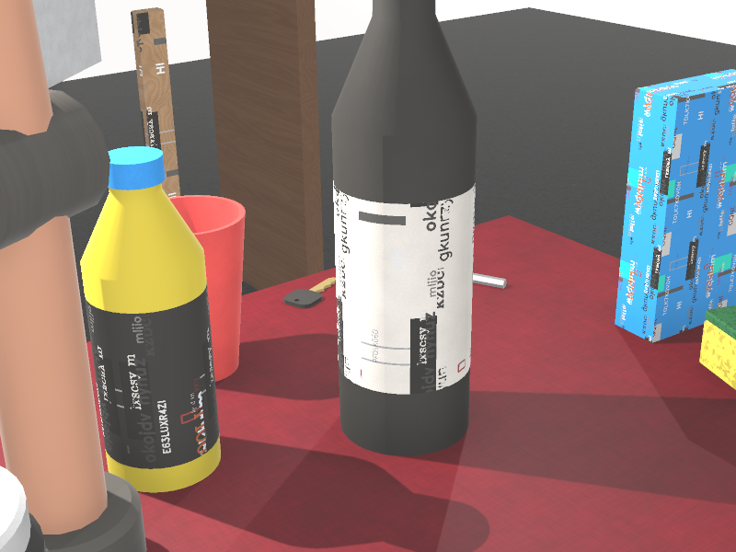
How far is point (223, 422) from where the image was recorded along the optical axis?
0.633 meters

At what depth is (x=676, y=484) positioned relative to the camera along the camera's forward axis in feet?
1.867

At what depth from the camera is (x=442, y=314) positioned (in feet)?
1.862

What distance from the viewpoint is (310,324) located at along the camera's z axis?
29.58 inches

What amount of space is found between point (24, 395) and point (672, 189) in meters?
0.418

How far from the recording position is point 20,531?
1.143 ft

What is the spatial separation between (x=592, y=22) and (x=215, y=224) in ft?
19.509

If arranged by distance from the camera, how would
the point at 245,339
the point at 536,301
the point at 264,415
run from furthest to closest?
the point at 536,301, the point at 245,339, the point at 264,415

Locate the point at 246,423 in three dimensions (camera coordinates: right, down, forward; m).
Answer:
(-0.072, 0.087, 0.631)

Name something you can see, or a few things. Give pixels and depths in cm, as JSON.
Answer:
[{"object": "key", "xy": [307, 295], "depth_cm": 78.8}, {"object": "bottle", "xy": [150, 331], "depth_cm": 53.1}]

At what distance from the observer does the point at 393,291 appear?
0.557 meters

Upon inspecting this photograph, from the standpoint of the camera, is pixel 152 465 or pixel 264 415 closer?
pixel 152 465

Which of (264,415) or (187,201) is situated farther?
(187,201)

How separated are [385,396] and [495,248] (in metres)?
0.318

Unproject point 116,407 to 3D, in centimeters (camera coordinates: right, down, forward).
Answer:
(-13.0, 6.8, 55.2)

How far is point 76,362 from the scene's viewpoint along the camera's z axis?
0.459 metres

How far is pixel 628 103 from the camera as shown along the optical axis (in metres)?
4.577

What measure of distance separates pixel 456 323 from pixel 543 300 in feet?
0.723
